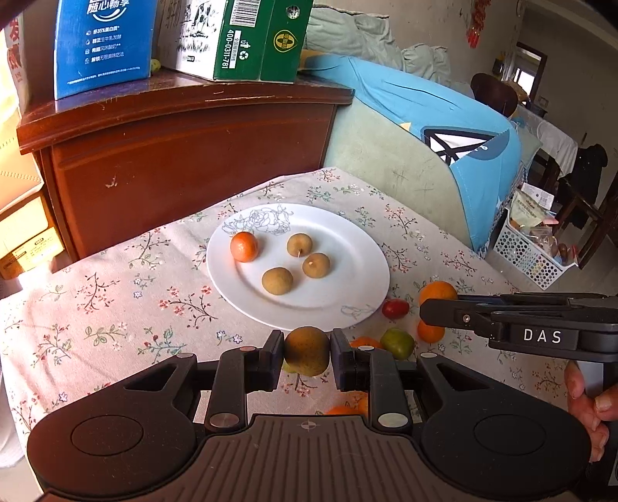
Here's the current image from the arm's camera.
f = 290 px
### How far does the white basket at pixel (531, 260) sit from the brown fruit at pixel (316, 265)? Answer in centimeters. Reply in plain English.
The white basket at pixel (531, 260) lies at a distance from the brown fruit at pixel (316, 265) of about 120.9 cm.

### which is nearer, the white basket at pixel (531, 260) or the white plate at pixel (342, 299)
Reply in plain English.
For the white basket at pixel (531, 260) versus the white plate at pixel (342, 299), closer to the camera is the white plate.

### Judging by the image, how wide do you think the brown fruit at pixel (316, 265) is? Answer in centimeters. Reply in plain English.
Edge to edge, the brown fruit at pixel (316, 265) spans 2.9 cm.

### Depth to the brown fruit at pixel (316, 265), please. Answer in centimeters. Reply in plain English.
The depth of the brown fruit at pixel (316, 265) is 29.8 cm.

